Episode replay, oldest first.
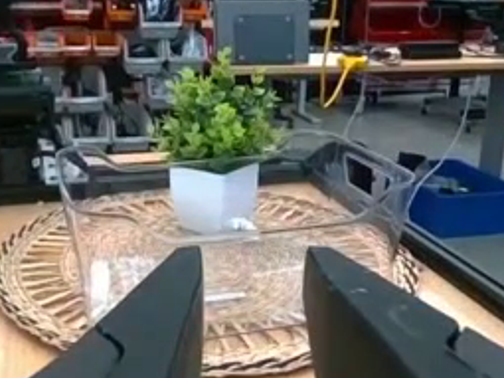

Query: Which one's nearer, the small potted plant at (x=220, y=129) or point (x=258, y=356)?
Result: Point (x=258, y=356)
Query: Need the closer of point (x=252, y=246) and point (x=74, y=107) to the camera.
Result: Point (x=252, y=246)
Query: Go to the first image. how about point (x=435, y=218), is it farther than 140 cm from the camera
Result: Yes
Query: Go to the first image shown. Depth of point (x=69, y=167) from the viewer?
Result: 77 cm
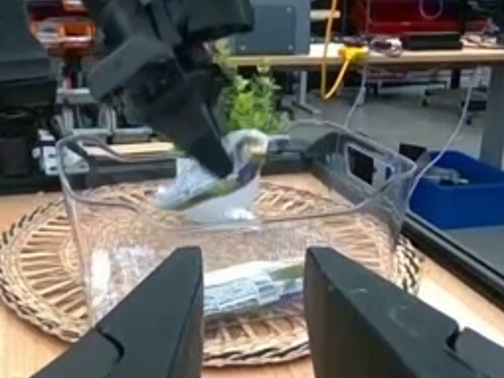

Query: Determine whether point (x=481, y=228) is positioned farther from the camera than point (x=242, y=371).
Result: Yes
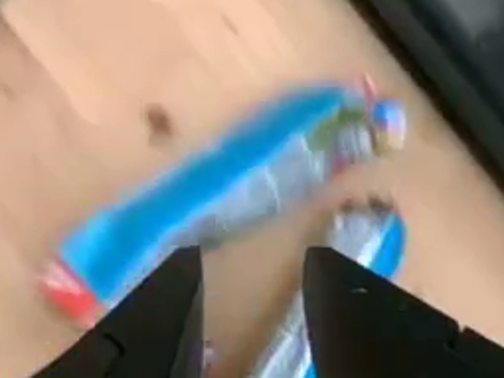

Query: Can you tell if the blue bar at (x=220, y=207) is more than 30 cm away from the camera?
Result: No
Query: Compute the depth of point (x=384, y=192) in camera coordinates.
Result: 25 cm
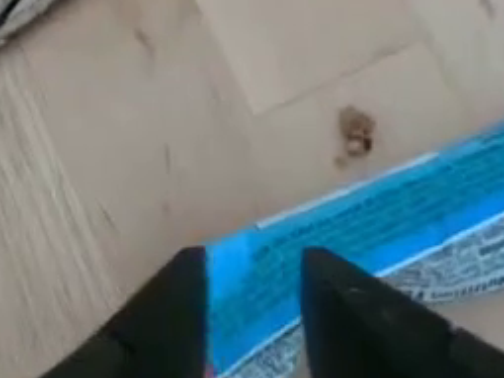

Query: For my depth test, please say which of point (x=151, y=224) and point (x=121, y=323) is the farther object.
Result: Point (x=151, y=224)
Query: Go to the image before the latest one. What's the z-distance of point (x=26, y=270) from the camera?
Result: 21 cm
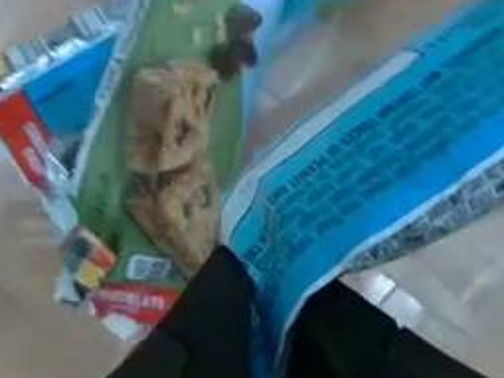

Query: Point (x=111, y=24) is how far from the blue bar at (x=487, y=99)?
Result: 10 cm
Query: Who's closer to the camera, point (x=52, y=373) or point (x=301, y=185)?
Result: Point (x=301, y=185)
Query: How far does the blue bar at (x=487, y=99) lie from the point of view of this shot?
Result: 9 cm
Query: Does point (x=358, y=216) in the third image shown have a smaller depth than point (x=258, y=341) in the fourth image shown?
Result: No
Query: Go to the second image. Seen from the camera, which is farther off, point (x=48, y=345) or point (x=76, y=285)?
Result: Point (x=76, y=285)
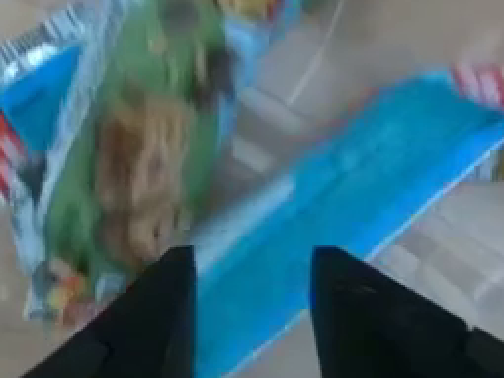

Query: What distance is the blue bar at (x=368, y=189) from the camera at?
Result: 14 cm
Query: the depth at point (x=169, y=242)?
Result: 14 cm
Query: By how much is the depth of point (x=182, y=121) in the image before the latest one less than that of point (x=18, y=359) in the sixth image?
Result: 3 cm
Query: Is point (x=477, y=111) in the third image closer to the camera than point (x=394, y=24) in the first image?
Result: Yes
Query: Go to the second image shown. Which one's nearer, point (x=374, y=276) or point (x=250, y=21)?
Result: Point (x=374, y=276)
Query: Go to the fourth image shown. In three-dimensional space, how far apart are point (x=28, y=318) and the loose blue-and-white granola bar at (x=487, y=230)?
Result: 10 cm
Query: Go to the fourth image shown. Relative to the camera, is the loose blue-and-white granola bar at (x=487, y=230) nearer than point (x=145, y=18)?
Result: Yes
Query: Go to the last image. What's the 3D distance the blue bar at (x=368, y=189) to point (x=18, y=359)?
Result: 10 cm
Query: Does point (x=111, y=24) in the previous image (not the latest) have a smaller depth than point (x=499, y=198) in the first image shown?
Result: Yes
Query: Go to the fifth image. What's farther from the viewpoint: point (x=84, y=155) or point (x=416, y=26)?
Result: Point (x=416, y=26)
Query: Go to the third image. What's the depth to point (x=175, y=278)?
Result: 9 cm
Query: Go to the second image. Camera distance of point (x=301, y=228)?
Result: 47 cm
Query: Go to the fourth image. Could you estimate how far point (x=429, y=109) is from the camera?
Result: 15 cm
